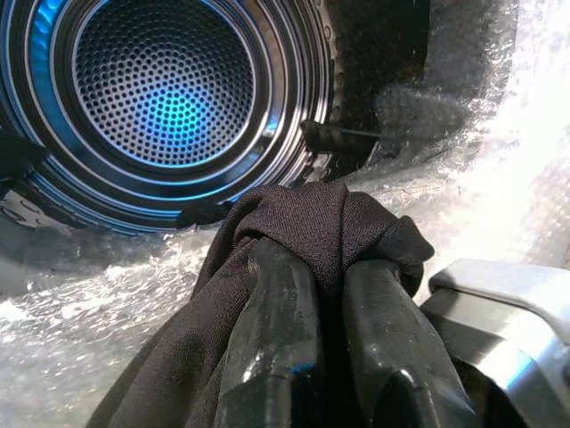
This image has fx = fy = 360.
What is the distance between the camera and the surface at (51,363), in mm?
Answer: Roughly 160 millimeters
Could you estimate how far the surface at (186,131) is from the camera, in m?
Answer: Roughly 0.705 meters
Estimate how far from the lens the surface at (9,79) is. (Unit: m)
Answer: Roughly 0.540 meters
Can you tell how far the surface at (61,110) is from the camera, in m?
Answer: Roughly 0.601 meters
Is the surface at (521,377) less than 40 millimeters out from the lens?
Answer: Nope
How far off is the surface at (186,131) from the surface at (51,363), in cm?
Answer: Roughly 59.8 centimeters
